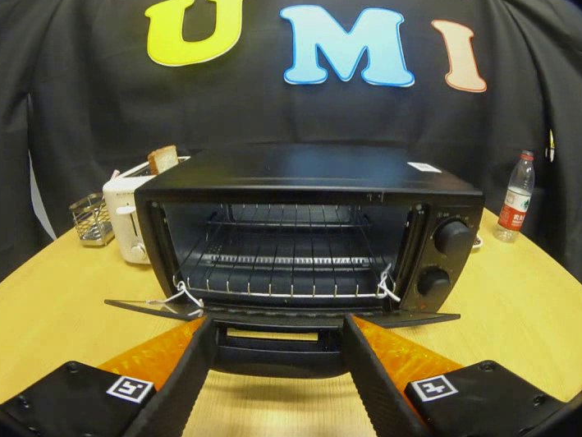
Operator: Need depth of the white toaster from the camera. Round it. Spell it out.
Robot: thirty-five centimetres
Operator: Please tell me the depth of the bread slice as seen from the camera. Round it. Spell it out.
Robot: forty-three centimetres
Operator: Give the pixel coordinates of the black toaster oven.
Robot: (309, 195)
